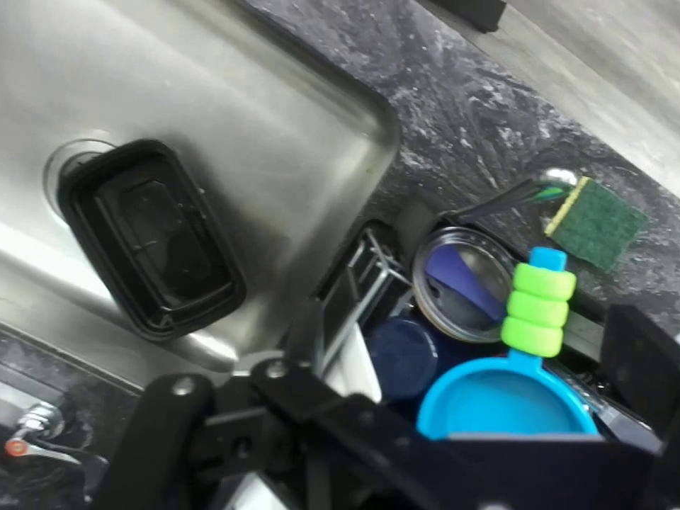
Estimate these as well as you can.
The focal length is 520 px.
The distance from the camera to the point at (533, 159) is 51.2 cm.
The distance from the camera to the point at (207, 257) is 66.1 cm.
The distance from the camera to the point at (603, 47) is 136.0 cm.
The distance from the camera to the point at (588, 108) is 139.5 cm.
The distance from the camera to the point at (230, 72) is 60.5 cm.
